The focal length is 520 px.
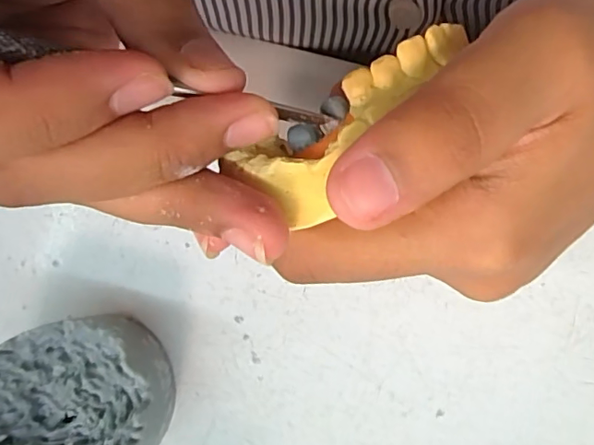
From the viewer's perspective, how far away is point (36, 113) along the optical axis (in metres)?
0.086

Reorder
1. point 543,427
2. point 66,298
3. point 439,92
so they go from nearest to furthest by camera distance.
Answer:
point 439,92 → point 543,427 → point 66,298

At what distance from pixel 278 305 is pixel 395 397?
1.96 inches

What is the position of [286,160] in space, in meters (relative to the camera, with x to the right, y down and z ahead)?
(-0.002, -0.013, 0.108)

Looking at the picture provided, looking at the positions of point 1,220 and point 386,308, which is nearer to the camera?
point 386,308

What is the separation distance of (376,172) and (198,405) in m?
0.118

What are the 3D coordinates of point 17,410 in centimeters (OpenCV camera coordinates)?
(-8.3, 5.6, 16.7)

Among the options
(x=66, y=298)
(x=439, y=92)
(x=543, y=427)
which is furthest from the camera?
(x=66, y=298)

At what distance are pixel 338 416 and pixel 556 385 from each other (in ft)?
0.238

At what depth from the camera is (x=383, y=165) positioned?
9.4cm

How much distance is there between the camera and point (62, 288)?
191 mm

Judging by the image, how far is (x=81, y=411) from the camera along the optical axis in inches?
6.72

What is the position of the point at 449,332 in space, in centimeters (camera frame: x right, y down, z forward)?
(5.2, 3.7, 17.2)

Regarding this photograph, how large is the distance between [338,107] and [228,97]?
26mm

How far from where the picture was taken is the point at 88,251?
19.2cm

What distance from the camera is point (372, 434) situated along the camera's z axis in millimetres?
169

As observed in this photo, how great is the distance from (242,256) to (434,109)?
0.354ft

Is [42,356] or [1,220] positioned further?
[1,220]

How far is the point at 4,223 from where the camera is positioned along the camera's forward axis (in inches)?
7.79

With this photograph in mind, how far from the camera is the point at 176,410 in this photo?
17.7 centimetres

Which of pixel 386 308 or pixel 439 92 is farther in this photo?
pixel 386 308

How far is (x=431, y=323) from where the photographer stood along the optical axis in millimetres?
173

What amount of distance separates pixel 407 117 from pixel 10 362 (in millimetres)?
139
